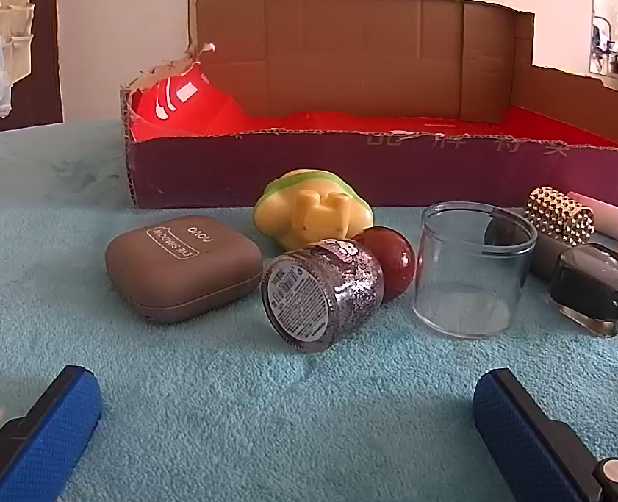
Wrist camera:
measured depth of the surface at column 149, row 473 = 3.4 in
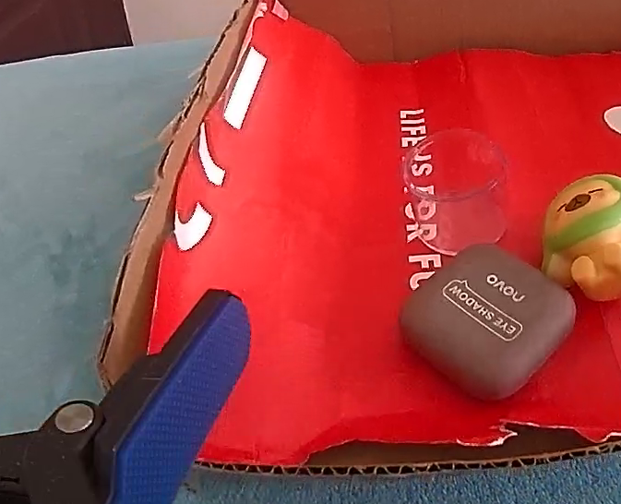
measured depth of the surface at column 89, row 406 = 3.4 in
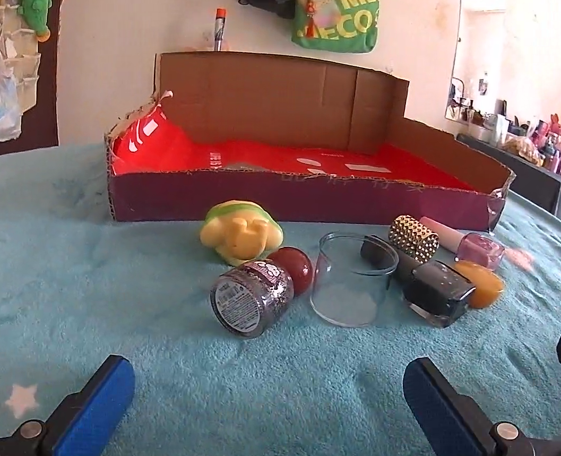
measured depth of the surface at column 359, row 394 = 4.5 in
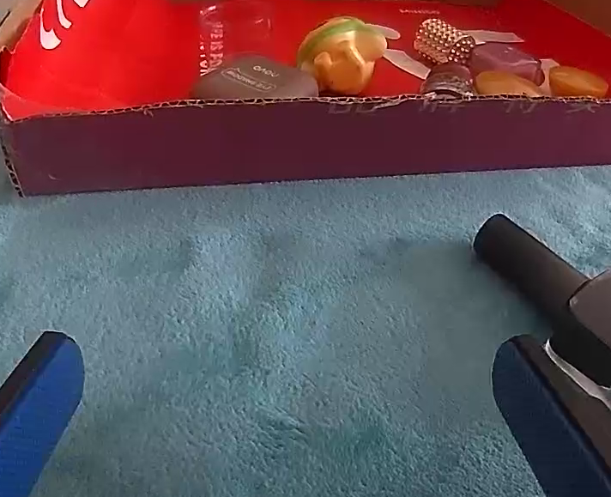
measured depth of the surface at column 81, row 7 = 10.5 in
